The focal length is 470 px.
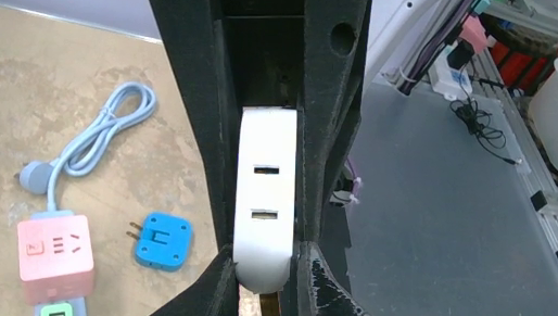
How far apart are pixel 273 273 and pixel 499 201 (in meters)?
0.76

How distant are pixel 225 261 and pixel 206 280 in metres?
0.01

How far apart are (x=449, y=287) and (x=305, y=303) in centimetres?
60.8

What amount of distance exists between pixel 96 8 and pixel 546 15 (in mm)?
1169

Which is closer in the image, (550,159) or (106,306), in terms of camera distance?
(106,306)

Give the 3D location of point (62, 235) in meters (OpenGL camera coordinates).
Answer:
(-0.198, -0.071, -0.431)

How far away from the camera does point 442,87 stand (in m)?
0.92

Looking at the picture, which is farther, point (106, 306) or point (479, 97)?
point (479, 97)

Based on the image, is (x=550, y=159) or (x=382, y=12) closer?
(x=382, y=12)

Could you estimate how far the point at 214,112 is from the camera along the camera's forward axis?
0.14 m

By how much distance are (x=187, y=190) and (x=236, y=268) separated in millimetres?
504

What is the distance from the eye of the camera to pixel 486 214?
2.468 ft

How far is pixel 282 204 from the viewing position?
127 mm

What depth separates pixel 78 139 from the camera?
1.891ft

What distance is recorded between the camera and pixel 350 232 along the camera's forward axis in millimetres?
641

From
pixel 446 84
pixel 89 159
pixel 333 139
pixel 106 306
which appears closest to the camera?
pixel 333 139

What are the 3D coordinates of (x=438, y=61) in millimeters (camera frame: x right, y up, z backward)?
(325, 196, -942)

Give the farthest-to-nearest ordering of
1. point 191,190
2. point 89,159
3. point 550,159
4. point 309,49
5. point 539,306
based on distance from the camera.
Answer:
point 550,159 → point 539,306 → point 191,190 → point 89,159 → point 309,49

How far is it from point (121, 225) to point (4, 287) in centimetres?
13.1

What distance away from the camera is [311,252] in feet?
0.42

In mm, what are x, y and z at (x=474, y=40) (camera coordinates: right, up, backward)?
(440, 263, -1033)

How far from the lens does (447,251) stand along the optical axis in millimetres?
675

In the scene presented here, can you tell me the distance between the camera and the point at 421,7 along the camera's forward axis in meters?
0.48
